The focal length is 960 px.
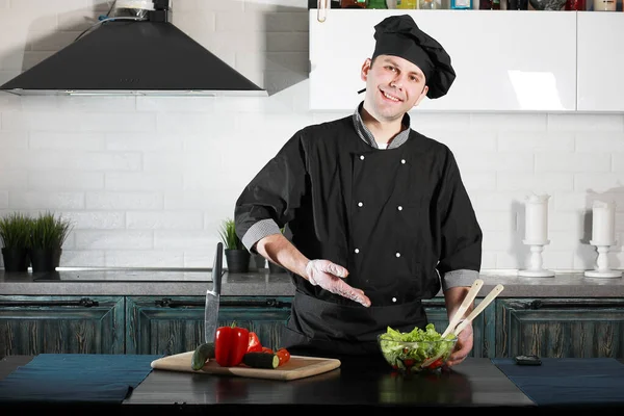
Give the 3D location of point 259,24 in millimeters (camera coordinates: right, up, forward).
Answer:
(-276, 965, 5027)

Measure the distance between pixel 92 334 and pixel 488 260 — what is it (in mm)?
2105

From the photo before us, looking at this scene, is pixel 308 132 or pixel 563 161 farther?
pixel 563 161

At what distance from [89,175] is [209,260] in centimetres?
78

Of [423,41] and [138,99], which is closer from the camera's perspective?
[423,41]

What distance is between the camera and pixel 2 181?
5.06 metres

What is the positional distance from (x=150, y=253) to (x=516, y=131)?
6.74ft

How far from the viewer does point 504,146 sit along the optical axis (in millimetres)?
5090

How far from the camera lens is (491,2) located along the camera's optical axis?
4887 millimetres

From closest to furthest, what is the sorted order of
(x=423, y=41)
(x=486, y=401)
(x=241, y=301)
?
(x=486, y=401)
(x=423, y=41)
(x=241, y=301)

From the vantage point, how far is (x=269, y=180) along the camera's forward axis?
3154mm

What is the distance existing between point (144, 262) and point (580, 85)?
242 cm

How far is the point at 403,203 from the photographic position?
3215mm

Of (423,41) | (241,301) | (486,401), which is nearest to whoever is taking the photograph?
(486,401)

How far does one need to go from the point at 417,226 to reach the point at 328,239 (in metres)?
0.31

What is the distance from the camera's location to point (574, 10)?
4.75 meters

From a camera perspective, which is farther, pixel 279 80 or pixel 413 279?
pixel 279 80

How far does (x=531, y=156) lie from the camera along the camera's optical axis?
5098 millimetres

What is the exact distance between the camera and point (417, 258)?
10.5ft

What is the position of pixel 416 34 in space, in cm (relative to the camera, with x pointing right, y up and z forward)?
(34, 56, 312)

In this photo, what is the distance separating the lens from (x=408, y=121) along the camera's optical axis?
3.30m

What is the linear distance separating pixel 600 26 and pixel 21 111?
9.81 ft

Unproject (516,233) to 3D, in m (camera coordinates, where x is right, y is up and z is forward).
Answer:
(1.09, -0.14, 5.11)
